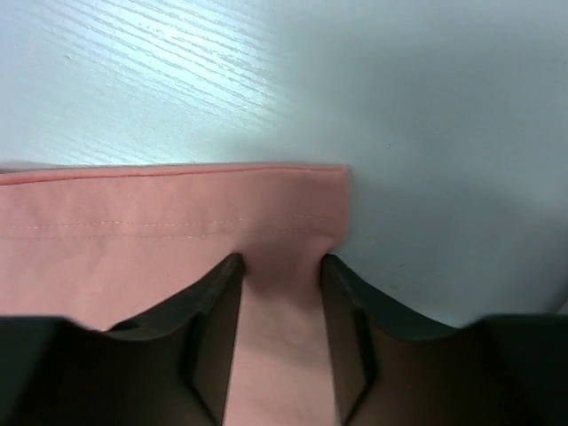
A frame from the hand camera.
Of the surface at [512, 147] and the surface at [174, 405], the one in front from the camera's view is the surface at [174, 405].
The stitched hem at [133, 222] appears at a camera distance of 14.3 cm.
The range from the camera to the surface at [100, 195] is 14.0 cm.
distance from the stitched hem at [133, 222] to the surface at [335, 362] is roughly 9.6 cm
